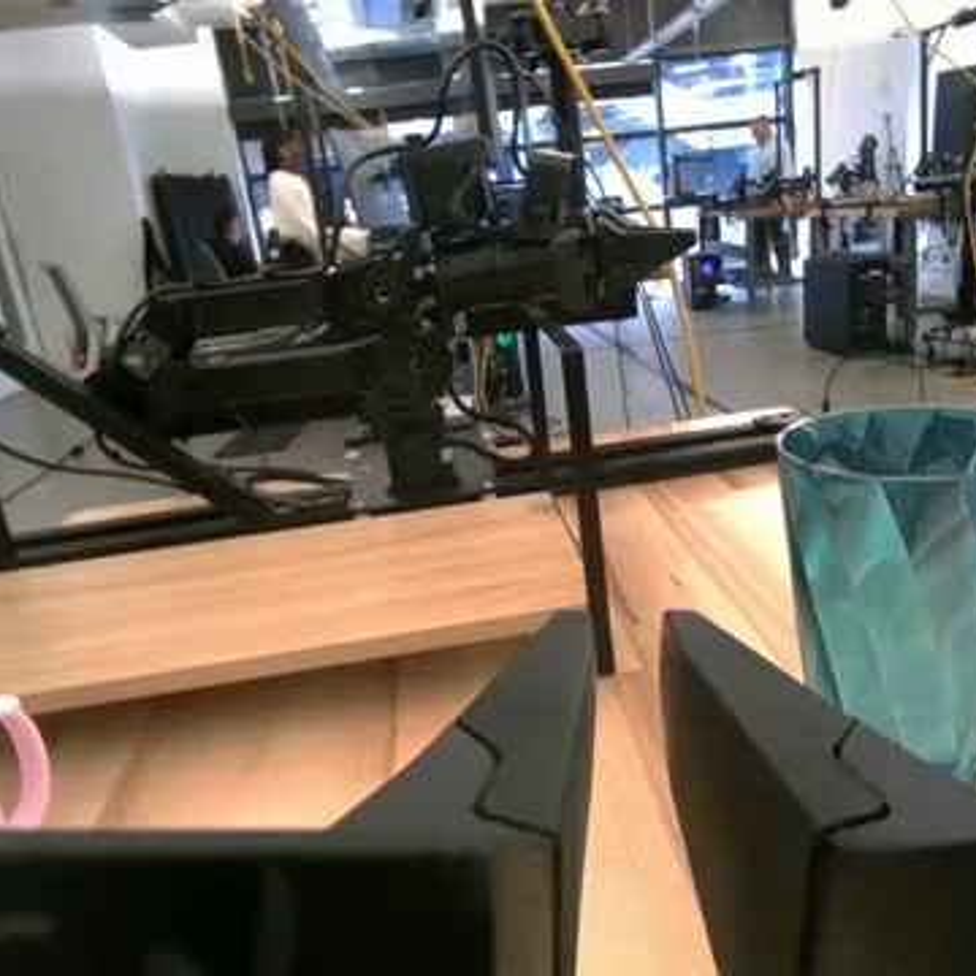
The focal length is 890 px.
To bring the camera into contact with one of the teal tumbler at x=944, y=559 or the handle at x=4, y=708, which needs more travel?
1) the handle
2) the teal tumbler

1) the handle

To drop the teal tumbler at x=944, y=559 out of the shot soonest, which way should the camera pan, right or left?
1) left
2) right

1) left

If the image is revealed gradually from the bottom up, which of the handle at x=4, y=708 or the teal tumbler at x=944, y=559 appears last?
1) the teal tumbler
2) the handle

1) the teal tumbler

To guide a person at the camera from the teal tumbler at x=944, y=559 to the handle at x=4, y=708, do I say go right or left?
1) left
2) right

1) left

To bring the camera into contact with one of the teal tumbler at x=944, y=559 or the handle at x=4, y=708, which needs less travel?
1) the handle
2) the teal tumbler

2) the teal tumbler

